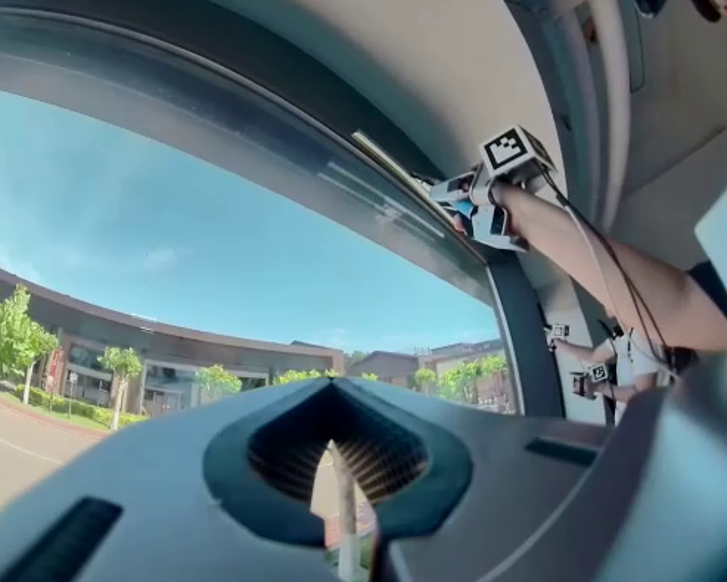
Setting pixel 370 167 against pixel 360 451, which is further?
pixel 370 167

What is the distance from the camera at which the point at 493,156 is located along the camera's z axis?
258 millimetres

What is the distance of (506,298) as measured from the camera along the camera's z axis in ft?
2.567

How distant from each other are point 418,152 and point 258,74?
0.353 m

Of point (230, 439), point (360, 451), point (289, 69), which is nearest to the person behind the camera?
point (230, 439)

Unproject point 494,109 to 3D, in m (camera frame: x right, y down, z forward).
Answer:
(0.276, -0.350, 0.333)

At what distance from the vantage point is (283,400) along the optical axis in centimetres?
7.9

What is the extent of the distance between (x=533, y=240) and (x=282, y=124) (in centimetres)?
43.1

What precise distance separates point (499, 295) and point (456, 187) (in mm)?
637

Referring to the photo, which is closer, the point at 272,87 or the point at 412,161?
the point at 272,87

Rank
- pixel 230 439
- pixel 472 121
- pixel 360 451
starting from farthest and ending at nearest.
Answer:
pixel 472 121
pixel 360 451
pixel 230 439

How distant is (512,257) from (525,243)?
0.624 metres

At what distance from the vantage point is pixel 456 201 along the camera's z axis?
0.332 metres

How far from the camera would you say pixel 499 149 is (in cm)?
25.3

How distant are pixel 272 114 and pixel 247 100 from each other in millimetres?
46

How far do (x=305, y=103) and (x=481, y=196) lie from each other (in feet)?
1.002

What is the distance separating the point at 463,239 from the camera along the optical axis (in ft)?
2.271

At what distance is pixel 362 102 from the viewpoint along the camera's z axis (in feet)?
1.049

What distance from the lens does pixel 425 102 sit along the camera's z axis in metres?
0.328

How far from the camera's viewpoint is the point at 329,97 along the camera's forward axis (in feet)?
0.946

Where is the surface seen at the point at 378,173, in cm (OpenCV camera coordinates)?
(3.5, -24.3, 42.1)

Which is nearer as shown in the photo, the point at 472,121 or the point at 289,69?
the point at 289,69

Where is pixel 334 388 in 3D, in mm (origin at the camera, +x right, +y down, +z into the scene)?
(-13, 46, 99)
